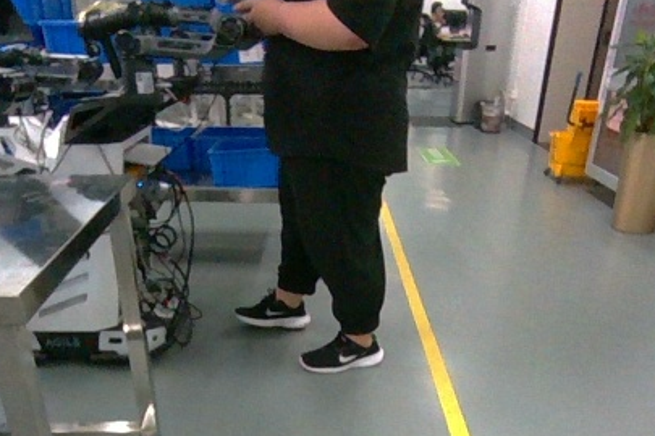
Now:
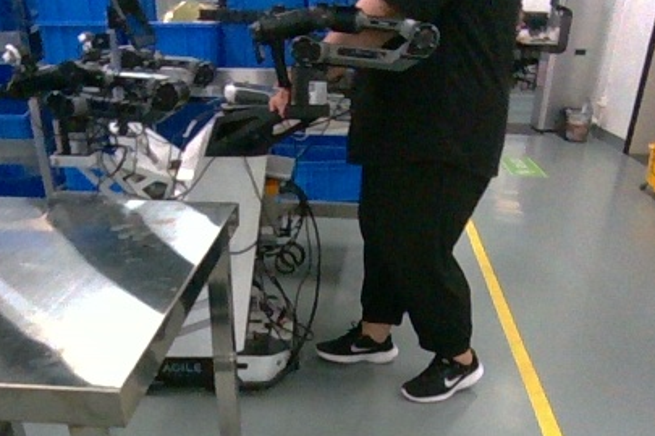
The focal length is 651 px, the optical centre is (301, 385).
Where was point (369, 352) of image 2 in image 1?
[283, 317]
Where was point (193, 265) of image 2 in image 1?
[85, 221]
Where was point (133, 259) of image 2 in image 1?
[38, 215]
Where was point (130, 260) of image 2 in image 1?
[35, 217]
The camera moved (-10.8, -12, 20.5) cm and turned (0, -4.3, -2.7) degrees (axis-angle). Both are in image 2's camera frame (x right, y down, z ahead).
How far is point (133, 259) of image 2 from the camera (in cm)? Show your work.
Match in image 1: (38, 215)
Lens distortion: small
Corrected for the turn = (38, 215) rotated by (0, 4.3, 2.7) degrees = (101, 209)
Parallax in y = 209 − 259 = -50 px
Pixels from centre = 209 − 385 = -176 px
Depth = (focal length × move down − pixels from centre × move ahead) / parallax = (651 × (-12) − (-176) × 20.5) / (-50) = (-7812 − (-3608)) / (-50) = -4204 / (-50) = 84.1 cm
